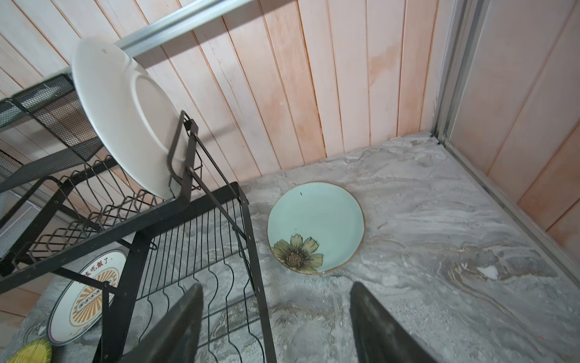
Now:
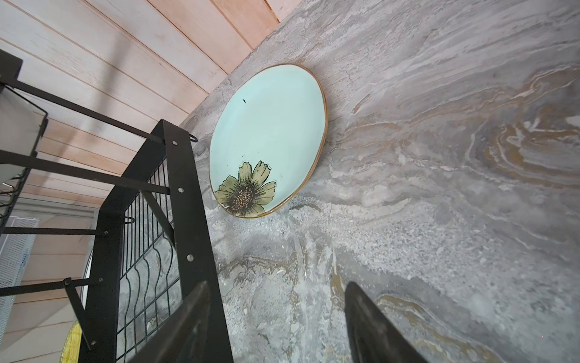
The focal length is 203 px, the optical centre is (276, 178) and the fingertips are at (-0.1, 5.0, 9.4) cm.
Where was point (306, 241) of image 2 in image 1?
[342, 300]
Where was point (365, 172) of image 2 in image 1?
[384, 266]
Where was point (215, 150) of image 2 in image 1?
[274, 218]
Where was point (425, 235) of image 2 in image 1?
[418, 310]
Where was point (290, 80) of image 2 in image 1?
[339, 196]
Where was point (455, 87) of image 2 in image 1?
[431, 236]
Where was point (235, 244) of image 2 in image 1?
[279, 292]
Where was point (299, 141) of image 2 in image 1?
[341, 234]
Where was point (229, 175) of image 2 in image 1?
[282, 239]
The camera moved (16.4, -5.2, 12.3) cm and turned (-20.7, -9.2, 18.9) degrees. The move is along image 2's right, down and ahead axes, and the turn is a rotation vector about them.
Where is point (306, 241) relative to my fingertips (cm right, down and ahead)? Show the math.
Match in image 1: (342, 300)
Lens distortion: small
Without the rotation = (342, 300) rotated by (20.7, 9.2, -18.9) degrees = (393, 191)
Shift in x = 393 - 306 = 87 px
Pixels from centre = 393 - 276 = 117 px
Depth = (focal length · move right - pixels from centre · move ahead) / shift = (203 · 16.4 - 117 · 12.3) / 87 = (3329.2 - 1439.1) / 87 = 1890.1 / 87 = 21.7 cm
Right of the camera ≈ 3.2 cm
Down from the camera ≈ 6.3 cm
From the fingertips = (right, down, depth) - fingertips = (3.2, 6.3, 21.7) - (-0.1, 5.0, 9.4) = (3.3, 1.3, 12.3) cm
Between the fingers? no
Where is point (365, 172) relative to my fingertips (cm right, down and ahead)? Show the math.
Match in image 1: (384, 266)
Lens distortion: small
Without the rotation = (384, 266) rotated by (20.7, 9.2, -18.9) degrees = (435, 148)
Shift in x = 435 - 365 = 70 px
Pixels from centre = 435 - 276 = 159 px
Depth = (focal length · move right - pixels from centre · move ahead) / shift = (203 · 16.4 - 159 · 12.3) / 70 = (3329.2 - 1955.7) / 70 = 1373.5 / 70 = 19.6 cm
Right of the camera = (x - centre x) · depth / focal length = (365 - 276) · 19.6 / 203 = 8.6 cm
Down from the camera = (y - centre y) · depth / focal length = (172 - 178) · 19.6 / 203 = -0.6 cm
From the fingertips = (right, down, depth) - fingertips = (8.6, -0.6, 19.6) - (-0.1, 5.0, 9.4) = (8.7, -5.6, 10.2) cm
Between the fingers? no
